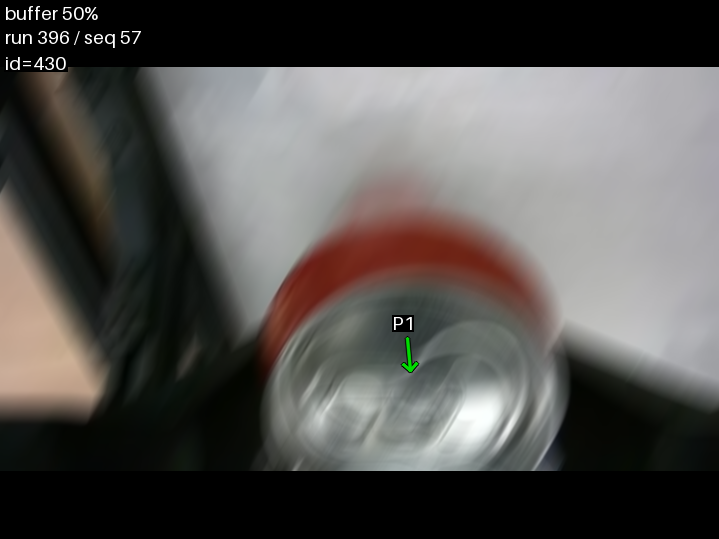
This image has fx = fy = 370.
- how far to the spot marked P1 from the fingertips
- 0.038 m.
